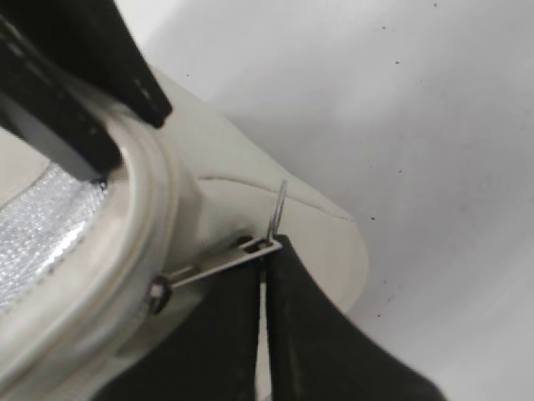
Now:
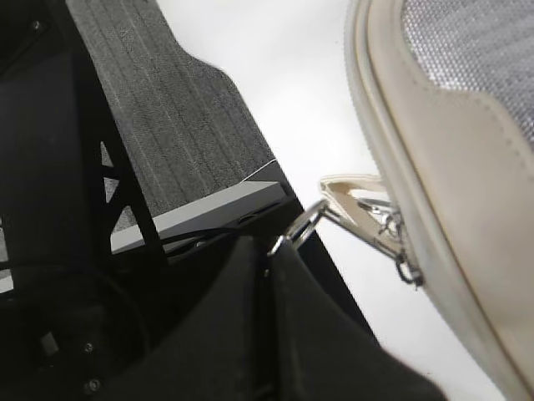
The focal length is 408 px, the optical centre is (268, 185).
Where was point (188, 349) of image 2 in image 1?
on the gripper
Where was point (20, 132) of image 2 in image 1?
out of view
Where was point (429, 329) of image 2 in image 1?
out of view
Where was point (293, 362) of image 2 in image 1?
on the gripper
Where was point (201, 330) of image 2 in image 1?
on the gripper
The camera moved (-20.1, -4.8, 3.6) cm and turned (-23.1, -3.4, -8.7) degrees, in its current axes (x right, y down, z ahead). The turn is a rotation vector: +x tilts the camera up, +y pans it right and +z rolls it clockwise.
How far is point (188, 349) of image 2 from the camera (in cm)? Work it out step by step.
Same point in image 1: it moves with the camera, so can't triangulate
Depth: about 6.8 cm
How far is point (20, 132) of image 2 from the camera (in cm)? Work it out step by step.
Same point in image 1: out of view, so can't triangulate
Depth: about 38.9 cm
